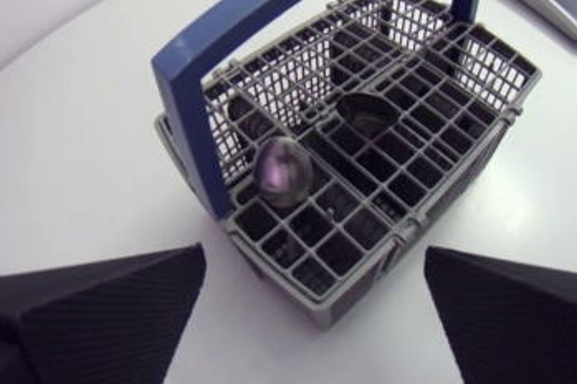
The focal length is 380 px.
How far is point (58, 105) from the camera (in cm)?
39.7
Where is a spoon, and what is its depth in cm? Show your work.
Location: (286, 169)
Edge pixels: (284, 136), (284, 207)
Apparent span = 207 - 136 = 71 px
Actual span ≈ 3.3 cm
Depth = focal length * actual span / apparent span = 380 * 3.3 / 71 = 17.7 cm
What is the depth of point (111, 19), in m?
0.486
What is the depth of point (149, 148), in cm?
35.1
